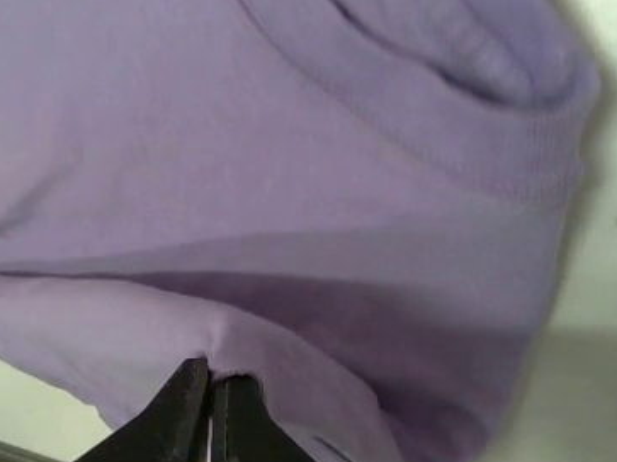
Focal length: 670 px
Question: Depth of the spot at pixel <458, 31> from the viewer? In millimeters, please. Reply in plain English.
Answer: The distance between the lens and the spot at pixel <458, 31> is 156 millimeters.

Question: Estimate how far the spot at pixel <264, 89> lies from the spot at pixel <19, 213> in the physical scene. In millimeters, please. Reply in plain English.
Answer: Between the spot at pixel <19, 213> and the spot at pixel <264, 89>, the distance is 161 millimeters.

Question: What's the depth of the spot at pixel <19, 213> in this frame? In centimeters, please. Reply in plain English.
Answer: The estimated depth of the spot at pixel <19, 213> from the camera is 29.7 centimeters.

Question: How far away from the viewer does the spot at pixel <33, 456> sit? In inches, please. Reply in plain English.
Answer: The camera is separated from the spot at pixel <33, 456> by 16.4 inches.

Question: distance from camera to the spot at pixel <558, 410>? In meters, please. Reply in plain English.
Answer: Looking through the camera, the spot at pixel <558, 410> is about 0.181 meters away.

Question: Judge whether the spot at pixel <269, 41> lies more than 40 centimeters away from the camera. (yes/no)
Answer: no

